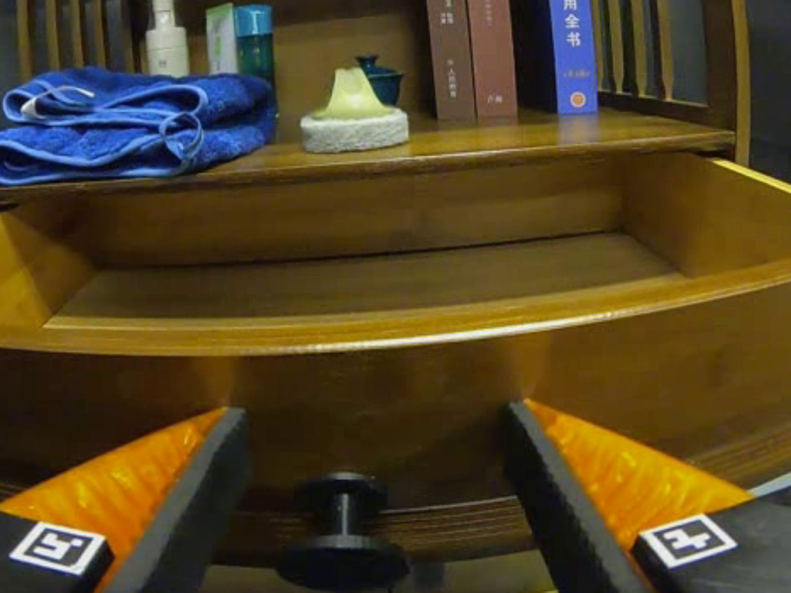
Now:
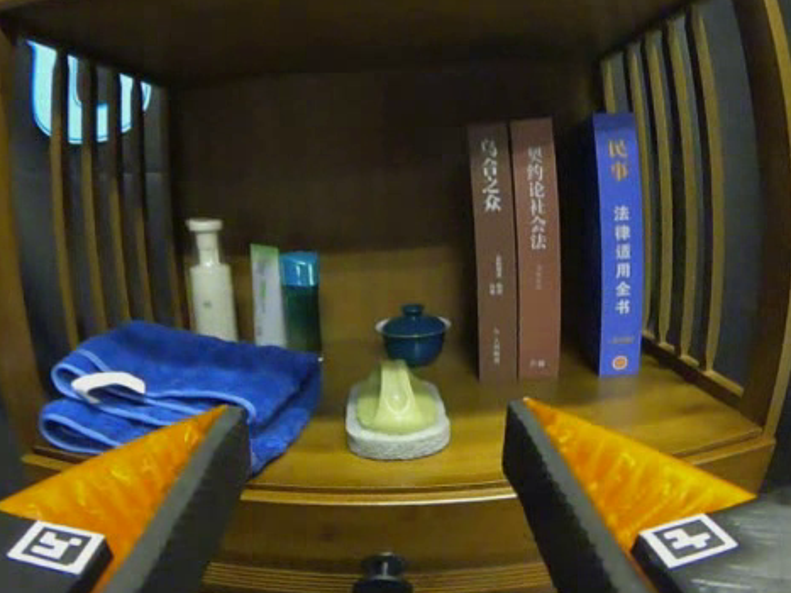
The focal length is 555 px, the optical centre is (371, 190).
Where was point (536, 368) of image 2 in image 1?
[494, 104]
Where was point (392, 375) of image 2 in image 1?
[346, 74]
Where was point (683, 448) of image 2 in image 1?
[652, 137]
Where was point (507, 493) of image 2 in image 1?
[473, 164]
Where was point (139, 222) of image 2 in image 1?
[98, 3]
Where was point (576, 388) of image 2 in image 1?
[535, 119]
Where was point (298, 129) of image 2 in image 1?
out of view
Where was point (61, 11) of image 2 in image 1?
out of view
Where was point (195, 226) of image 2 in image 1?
out of view
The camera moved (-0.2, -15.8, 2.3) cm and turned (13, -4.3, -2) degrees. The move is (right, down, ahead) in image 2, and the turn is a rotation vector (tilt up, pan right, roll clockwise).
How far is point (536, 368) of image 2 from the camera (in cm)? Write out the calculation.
In image 1: (494, 104)
Lens distortion: too large to triangulate
Depth: about 46.9 cm
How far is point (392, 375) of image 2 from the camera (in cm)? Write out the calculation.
In image 1: (346, 74)
Lens distortion: too large to triangulate
Depth: about 38.8 cm
